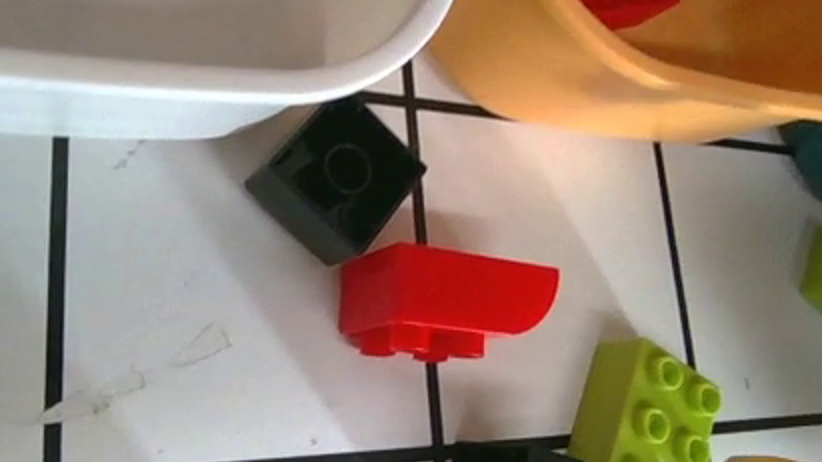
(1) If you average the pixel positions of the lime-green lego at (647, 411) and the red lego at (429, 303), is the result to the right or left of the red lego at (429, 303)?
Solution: right
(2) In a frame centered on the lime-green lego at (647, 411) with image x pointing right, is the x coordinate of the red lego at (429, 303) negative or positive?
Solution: negative
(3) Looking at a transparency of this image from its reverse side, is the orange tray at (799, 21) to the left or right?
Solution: left
